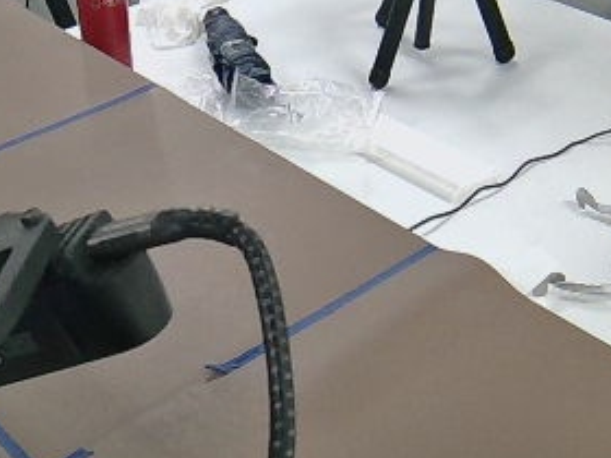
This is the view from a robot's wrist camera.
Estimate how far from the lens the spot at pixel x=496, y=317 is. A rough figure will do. Roughly 82 centimetres.
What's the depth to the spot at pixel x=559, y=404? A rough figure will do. Roughly 74 centimetres.
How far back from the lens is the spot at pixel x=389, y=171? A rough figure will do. Roughly 118 centimetres.
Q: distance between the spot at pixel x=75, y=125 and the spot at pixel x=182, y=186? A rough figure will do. Roughly 17 centimetres.
